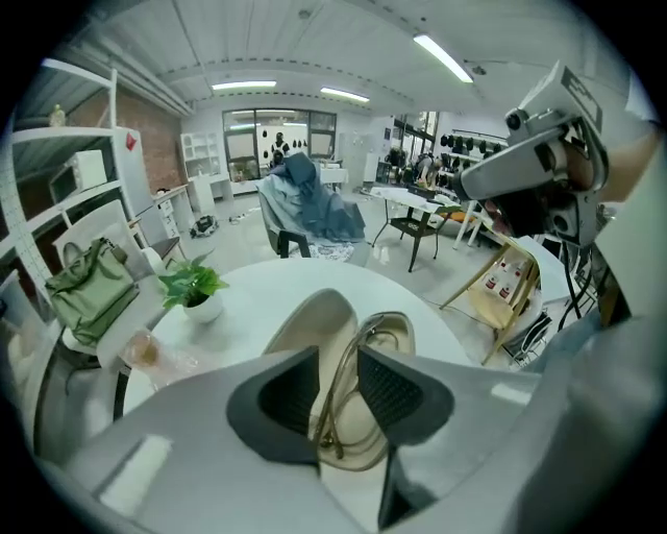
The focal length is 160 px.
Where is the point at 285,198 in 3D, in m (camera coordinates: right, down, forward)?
(-0.249, -0.339, 0.708)

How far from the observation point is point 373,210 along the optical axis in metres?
2.989

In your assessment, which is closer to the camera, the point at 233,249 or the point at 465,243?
the point at 233,249

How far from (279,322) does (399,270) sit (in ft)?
4.764

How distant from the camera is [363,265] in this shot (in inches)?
28.71

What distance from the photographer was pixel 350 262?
71.1 cm

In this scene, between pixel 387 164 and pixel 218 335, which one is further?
pixel 387 164

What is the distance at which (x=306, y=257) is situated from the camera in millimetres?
544

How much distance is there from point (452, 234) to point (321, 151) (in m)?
3.744

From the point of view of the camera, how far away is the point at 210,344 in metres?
0.168

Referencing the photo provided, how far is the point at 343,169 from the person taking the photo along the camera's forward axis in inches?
91.43

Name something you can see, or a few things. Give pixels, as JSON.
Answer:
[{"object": "case lid", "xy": [312, 323]}, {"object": "glasses", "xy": [380, 330]}]

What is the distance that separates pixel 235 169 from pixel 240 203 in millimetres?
1428

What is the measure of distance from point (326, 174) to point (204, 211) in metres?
2.803

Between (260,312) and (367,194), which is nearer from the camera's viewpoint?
(260,312)

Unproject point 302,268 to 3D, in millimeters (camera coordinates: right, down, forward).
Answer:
(-67, 0, 310)

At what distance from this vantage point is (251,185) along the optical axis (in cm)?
367.7

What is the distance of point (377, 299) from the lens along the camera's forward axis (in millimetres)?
257
